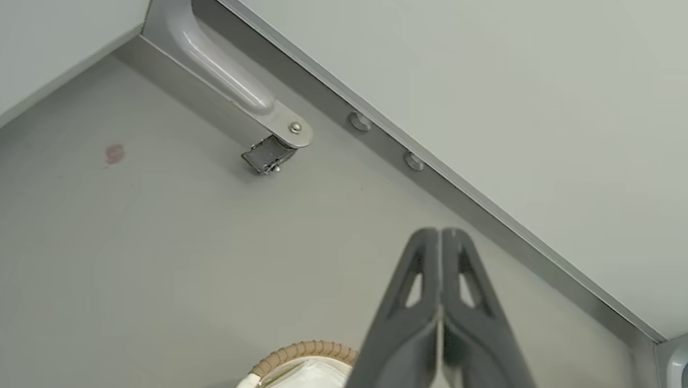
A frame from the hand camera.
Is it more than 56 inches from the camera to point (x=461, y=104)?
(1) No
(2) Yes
(1) No
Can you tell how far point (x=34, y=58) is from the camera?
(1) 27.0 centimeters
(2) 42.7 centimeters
(2) 42.7 centimeters
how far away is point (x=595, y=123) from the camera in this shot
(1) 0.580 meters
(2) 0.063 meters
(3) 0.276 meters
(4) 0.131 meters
(1) 0.580 meters
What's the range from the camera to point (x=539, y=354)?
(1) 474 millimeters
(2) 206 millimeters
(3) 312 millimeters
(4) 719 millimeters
(4) 719 millimeters
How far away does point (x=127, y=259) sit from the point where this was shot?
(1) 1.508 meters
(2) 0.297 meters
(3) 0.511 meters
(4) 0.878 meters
(3) 0.511 meters
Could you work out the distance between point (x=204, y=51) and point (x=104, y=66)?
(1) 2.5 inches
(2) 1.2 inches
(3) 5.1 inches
(3) 5.1 inches
